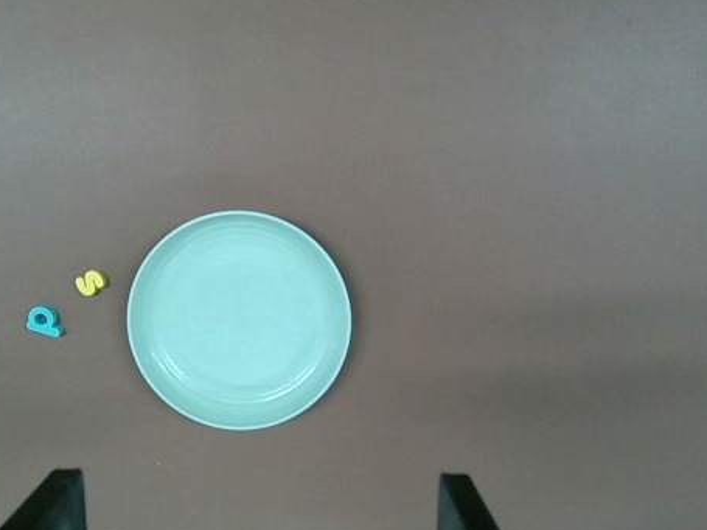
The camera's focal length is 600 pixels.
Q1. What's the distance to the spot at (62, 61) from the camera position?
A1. 20.1 in

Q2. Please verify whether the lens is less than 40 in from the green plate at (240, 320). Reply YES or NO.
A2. YES

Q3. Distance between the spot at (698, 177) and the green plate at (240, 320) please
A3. 17.0 in

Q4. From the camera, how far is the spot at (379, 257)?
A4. 21.7 in

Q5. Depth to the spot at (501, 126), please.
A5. 21.3 in

